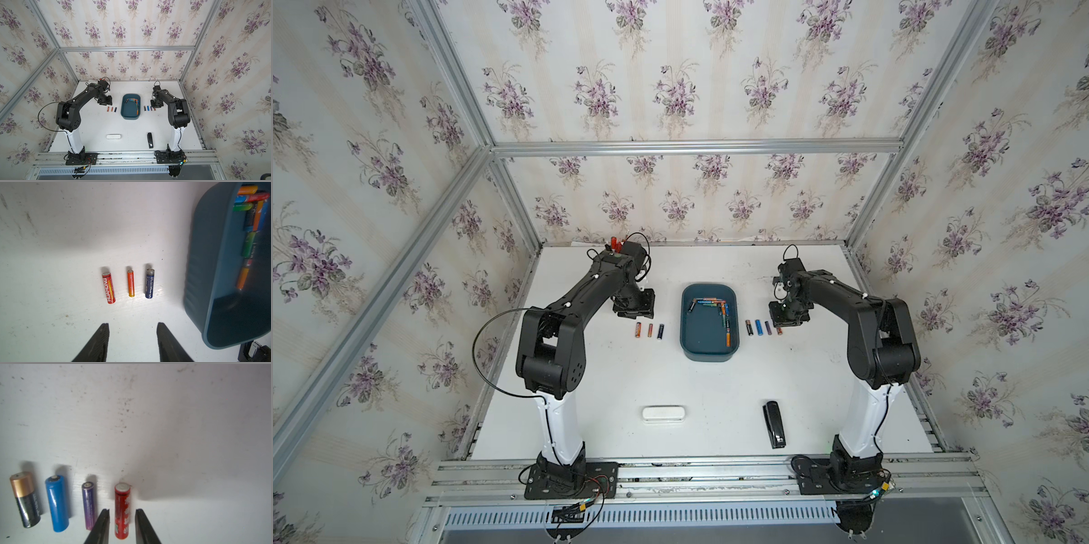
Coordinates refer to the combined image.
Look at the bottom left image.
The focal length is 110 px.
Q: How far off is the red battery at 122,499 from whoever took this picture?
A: 9.2 cm.
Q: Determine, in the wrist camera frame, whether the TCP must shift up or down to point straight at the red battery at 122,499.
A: Up.
